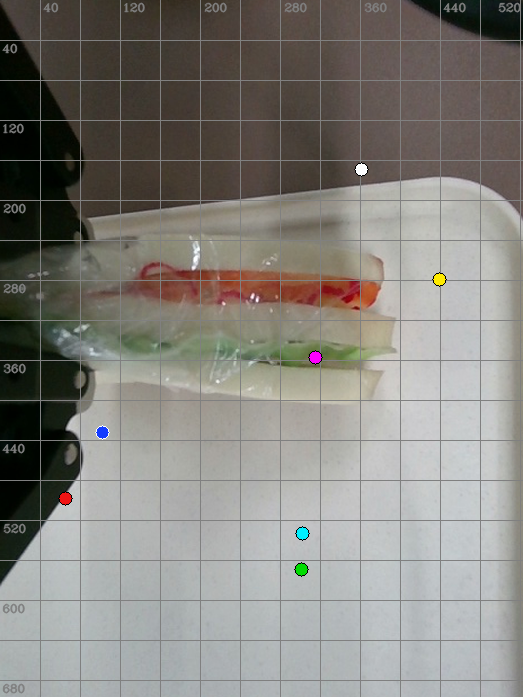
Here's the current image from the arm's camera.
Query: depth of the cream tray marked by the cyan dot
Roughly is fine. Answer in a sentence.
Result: The cream tray marked by the cyan dot appears at a camera distance of 18 centimeters.
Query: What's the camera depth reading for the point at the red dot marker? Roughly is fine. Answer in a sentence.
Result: The scene depth at the point at the red dot marker is 22 centimeters.
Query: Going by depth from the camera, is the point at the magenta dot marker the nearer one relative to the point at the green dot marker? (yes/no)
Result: yes
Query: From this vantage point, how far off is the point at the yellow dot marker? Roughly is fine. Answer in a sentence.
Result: The camera's distance to the point at the yellow dot marker comes out to 17 centimeters.
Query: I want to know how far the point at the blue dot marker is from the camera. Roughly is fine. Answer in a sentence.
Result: The scene depth at the point at the blue dot marker is 21 centimeters.
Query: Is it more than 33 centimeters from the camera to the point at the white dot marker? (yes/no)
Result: no
